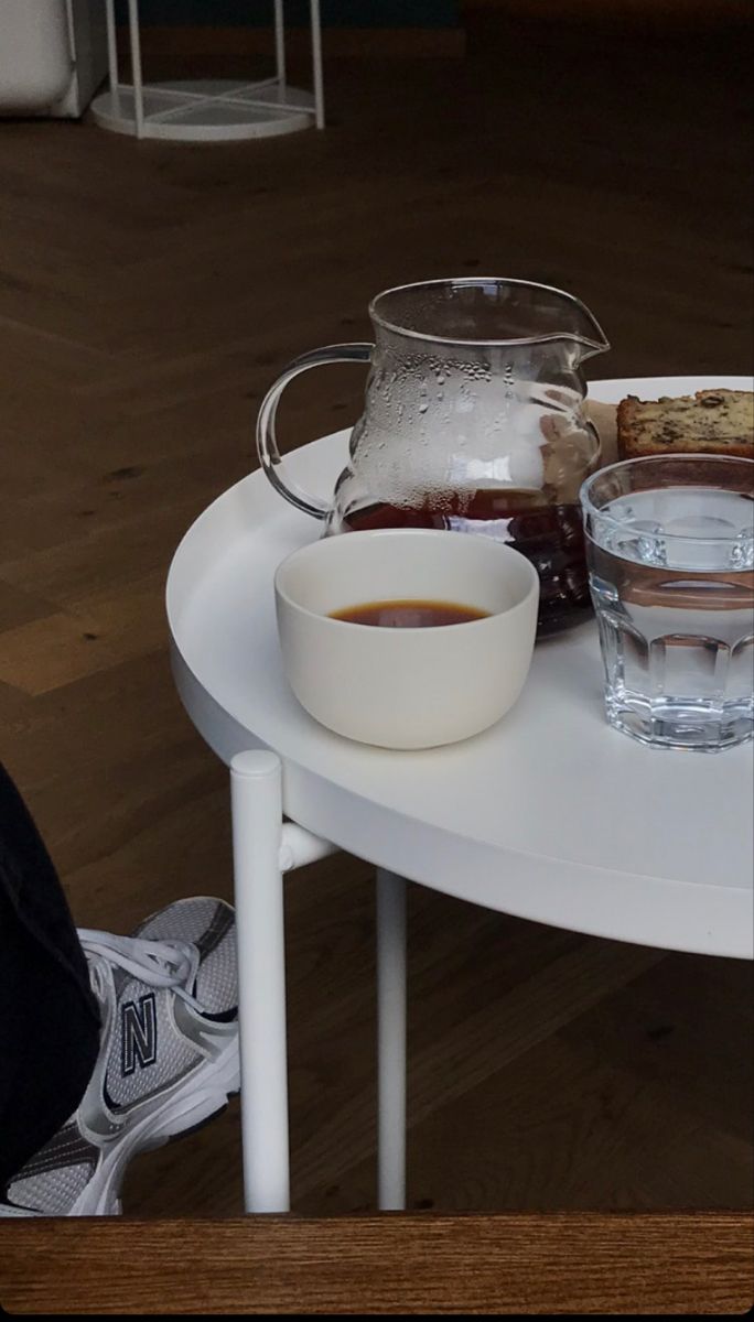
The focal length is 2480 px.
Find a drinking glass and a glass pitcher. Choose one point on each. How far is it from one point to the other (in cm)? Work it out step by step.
Drinking glass: at (676, 597), depth ≈ 86.0 cm
Glass pitcher: at (469, 425), depth ≈ 93.3 cm
Difference in the image plane ≈ 9.6 cm
Depth difference = 93.3 - 86.0 = 7.3 cm
Total distance = √(difference in the image plane² + depth difference²) = √(9.6² + 7.3²) = 12.1 cm
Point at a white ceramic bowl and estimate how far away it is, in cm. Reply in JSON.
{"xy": [405, 659], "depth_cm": 83.6}
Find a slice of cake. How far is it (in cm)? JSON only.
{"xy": [688, 424], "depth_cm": 99.6}
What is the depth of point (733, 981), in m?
1.46
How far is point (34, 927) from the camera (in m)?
0.92
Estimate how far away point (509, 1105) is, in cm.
134.7
